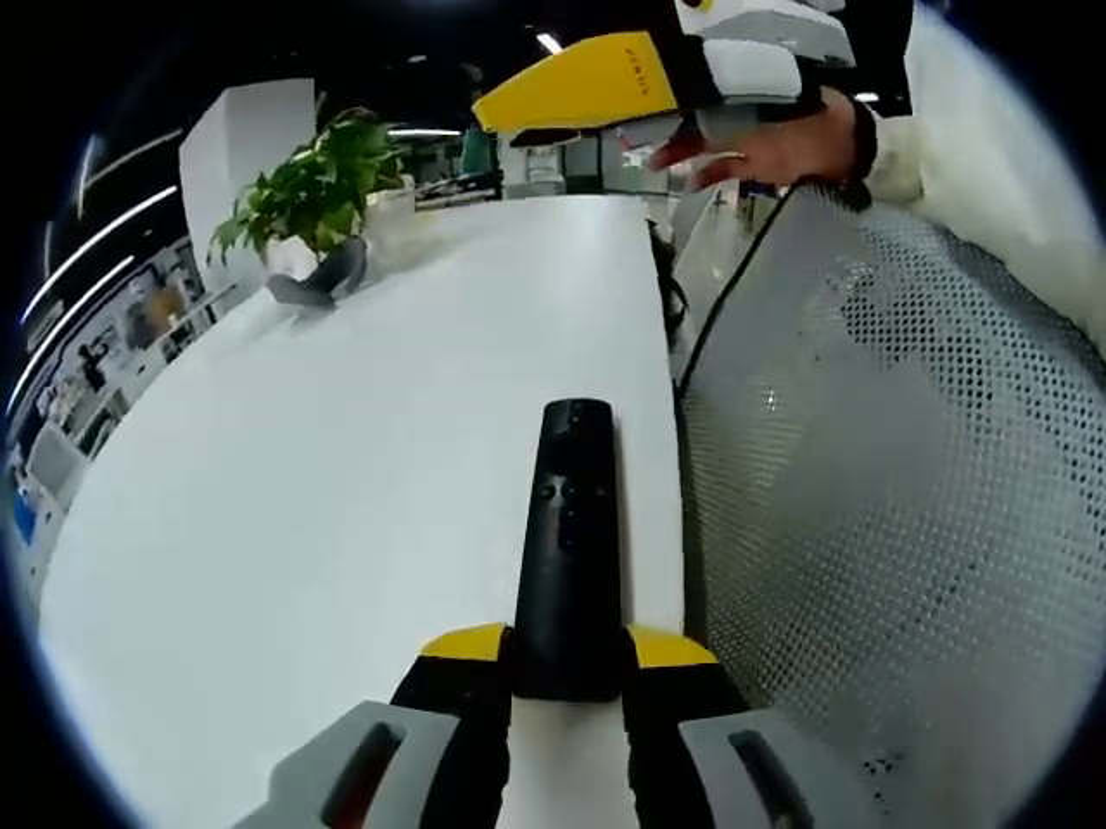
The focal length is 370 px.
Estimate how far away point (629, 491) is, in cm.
17.0
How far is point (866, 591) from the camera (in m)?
0.082
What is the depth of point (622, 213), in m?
0.765
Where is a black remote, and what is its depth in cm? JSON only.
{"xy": [565, 639], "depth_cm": 10.0}
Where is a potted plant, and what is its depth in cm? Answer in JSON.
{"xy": [317, 199], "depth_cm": 36.5}
